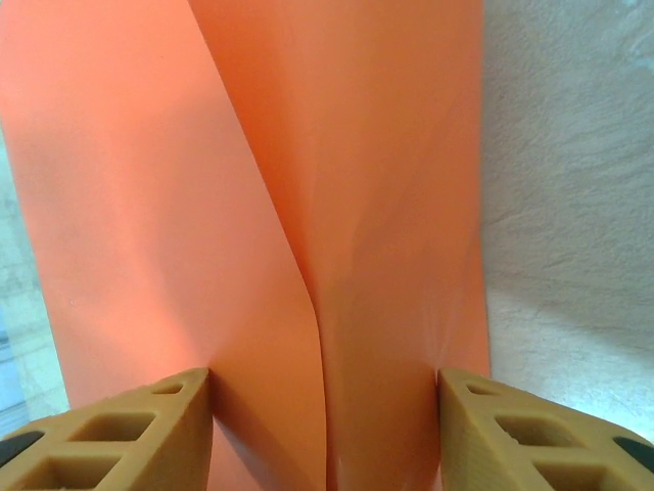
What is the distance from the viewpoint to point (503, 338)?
0.383 feet

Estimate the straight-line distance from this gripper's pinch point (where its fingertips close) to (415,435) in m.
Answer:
0.02

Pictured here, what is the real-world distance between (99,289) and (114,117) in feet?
0.18

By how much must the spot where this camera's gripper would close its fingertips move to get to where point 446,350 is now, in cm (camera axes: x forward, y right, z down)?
(1.1, 3.1, -0.6)

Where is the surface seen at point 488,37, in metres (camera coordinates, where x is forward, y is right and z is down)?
(0.103, 0.042, -0.053)

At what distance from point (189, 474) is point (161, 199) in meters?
0.06

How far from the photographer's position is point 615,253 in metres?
0.10

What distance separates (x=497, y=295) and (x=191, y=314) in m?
0.08

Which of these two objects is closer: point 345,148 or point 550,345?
point 345,148

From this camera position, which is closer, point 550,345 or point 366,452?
point 366,452

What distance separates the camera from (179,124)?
9.3cm

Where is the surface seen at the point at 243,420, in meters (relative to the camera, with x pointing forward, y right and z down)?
(0.095, -0.019, 0.042)

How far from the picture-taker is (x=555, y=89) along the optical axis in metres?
0.10

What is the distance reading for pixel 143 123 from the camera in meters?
0.10

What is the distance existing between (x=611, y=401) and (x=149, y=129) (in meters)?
0.14

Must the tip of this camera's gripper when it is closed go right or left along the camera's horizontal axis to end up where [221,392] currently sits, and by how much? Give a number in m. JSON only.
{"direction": "left", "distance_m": 0.022}

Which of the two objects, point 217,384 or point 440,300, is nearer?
point 217,384

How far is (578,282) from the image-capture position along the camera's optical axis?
101 mm

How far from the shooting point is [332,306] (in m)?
0.08

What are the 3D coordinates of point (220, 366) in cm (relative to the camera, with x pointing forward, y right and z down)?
(9.7, -2.5, 3.0)

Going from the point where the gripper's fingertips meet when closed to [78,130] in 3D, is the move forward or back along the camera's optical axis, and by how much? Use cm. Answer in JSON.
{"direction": "forward", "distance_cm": 2.1}

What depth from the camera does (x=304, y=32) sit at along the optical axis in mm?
82

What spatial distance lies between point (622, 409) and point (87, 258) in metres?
0.16

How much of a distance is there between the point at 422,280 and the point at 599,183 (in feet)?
0.16

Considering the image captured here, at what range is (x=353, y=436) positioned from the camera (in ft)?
0.28
